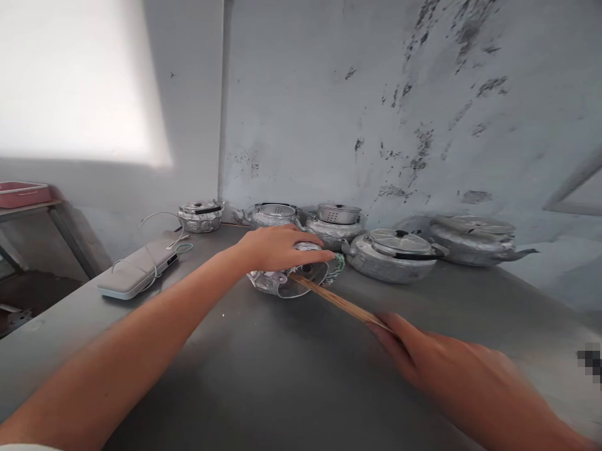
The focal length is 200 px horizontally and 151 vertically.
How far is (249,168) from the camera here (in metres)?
0.591

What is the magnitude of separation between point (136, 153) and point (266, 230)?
66.1 cm

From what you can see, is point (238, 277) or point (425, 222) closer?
point (238, 277)

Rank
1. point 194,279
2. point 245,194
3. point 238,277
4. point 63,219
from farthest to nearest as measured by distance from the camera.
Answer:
point 63,219 → point 245,194 → point 238,277 → point 194,279

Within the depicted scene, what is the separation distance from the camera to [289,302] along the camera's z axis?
0.361 meters

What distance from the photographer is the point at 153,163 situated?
1.859 ft

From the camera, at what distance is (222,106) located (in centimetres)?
47.7

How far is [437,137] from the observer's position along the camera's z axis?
57.5cm

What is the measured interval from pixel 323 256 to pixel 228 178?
0.495 meters

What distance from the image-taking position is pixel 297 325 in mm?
315

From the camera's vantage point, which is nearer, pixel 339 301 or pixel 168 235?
pixel 339 301

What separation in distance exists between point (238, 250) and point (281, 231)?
7.6 centimetres

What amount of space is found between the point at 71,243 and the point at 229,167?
1136 millimetres

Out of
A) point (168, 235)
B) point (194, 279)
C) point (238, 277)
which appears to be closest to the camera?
point (194, 279)

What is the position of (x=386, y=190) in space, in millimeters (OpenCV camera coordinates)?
(221, -127, 646)

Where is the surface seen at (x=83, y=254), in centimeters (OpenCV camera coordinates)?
(-133.5, 24.5, 87.3)

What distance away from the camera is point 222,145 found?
53.8cm

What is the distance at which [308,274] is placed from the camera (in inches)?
16.18

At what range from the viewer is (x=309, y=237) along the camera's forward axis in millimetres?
335

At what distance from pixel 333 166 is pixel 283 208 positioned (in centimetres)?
20.4

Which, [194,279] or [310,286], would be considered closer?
[194,279]

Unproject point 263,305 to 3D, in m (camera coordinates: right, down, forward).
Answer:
(-0.064, 0.186, 0.339)

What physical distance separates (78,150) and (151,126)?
390 millimetres
